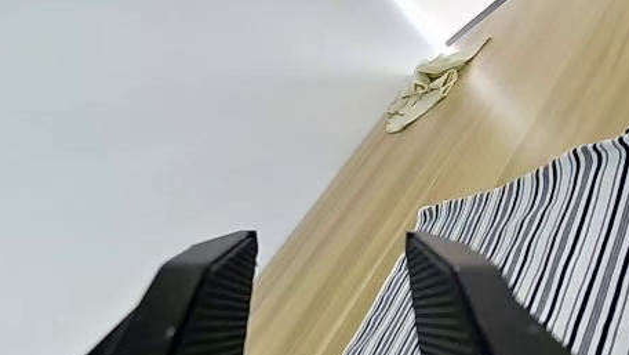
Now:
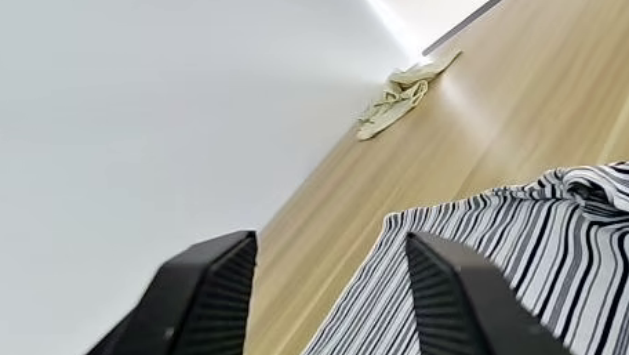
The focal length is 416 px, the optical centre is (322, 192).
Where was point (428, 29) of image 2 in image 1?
[451, 19]
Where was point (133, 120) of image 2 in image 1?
[168, 128]
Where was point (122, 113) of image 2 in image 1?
[157, 122]
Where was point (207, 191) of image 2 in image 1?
[242, 192]
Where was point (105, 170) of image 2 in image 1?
[145, 177]
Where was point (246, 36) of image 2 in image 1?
[271, 39]
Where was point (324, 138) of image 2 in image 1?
[352, 135]
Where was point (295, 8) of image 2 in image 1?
[317, 8]
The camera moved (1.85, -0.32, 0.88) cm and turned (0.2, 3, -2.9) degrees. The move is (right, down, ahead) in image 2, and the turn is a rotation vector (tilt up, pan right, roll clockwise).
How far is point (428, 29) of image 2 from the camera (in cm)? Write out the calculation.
In image 1: (451, 19)
Lens distortion: small
With the camera's turn undone = (451, 19) rotated by (-0.2, -3, 2.9) degrees = (436, 29)
Parallax in x = 436 - 428 = 8 px, too small to triangulate
Depth ~ 91.5 cm
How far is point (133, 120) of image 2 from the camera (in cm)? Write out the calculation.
In image 1: (168, 128)
Lens distortion: small
With the camera's turn undone = (168, 128) rotated by (-0.2, -3, 2.9) degrees = (146, 120)
Parallax in x = 146 - 133 = 13 px
Pixels from centre = 146 - 322 = -176 px
Depth = (focal length * move right - pixels from centre * move ahead) / parallax = (416 * 1.85 - (-176) * 0.88) / 13 = (769.6 - (-154.88)) / 13 = 924.48 / 13 = 71.1 cm
